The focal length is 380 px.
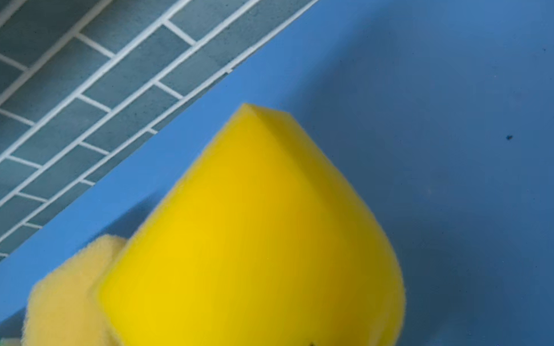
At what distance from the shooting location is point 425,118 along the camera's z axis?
5.90 inches

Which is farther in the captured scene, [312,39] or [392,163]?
[312,39]

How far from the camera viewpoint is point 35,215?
576mm

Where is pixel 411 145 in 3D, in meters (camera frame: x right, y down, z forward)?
(0.055, -0.010, 0.150)

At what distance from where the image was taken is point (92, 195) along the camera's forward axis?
294 mm

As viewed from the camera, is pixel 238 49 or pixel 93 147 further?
pixel 93 147

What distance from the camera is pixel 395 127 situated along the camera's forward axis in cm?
15.7

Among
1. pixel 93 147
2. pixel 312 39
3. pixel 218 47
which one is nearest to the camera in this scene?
pixel 312 39

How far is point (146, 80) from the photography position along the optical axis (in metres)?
0.413

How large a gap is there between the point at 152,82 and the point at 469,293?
37.2 centimetres

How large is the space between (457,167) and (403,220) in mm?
28

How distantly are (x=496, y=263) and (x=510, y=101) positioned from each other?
0.183 feet

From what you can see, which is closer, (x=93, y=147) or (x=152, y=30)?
(x=152, y=30)

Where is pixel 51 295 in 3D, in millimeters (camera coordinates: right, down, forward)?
(-117, 60, 228)

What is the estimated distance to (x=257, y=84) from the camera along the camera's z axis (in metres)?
0.223

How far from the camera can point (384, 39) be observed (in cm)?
17.5

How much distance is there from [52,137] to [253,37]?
0.817 feet

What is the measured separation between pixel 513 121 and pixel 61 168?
50.7 centimetres

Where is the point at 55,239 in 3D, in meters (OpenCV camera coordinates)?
(-0.155, 0.043, 0.304)

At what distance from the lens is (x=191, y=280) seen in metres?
0.096

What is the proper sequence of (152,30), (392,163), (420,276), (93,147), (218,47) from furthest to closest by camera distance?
(93,147)
(218,47)
(152,30)
(392,163)
(420,276)

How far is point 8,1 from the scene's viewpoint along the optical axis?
1.064ft

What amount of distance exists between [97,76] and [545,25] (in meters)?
0.385
